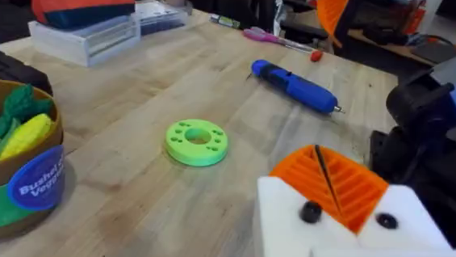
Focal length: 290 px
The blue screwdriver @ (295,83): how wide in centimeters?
~4.5 centimetres
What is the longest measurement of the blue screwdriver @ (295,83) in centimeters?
~21.8 centimetres
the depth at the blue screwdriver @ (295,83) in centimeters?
~59.0 centimetres
